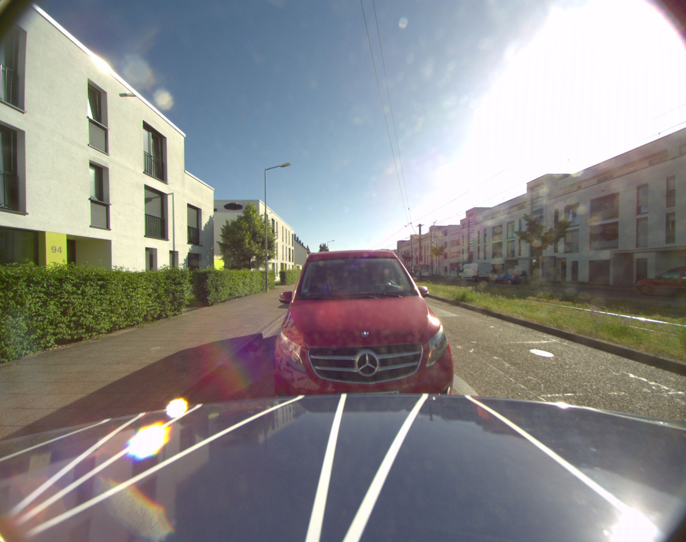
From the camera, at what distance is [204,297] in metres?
9.47

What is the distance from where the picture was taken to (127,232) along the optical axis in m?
9.93

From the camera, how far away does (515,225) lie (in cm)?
3555

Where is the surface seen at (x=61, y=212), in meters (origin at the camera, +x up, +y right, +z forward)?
(1.93, -8.90, 7.59)

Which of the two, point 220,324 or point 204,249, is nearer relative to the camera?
point 220,324

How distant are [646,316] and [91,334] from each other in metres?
15.6

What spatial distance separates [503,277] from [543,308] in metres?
19.0

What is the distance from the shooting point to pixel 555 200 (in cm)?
2842

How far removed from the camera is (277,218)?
109 ft

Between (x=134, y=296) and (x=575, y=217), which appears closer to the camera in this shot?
(x=134, y=296)

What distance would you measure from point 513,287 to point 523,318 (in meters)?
18.5

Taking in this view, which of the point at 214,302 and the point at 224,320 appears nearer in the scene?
the point at 224,320

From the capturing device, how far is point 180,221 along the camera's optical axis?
13169 millimetres

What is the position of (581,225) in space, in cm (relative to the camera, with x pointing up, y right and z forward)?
(505, 2498, 2537)

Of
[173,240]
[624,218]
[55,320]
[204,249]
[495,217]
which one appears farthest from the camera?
[495,217]

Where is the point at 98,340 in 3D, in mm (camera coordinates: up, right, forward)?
(-1488, -5448, 5330)

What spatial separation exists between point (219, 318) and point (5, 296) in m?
4.56

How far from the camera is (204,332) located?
6.26 meters

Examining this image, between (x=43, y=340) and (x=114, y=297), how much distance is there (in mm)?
1431

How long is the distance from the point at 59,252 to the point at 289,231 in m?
34.6

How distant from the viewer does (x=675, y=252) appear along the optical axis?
62.9 feet

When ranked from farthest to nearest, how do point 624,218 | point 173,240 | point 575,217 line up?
point 575,217, point 624,218, point 173,240

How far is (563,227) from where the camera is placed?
2197 cm
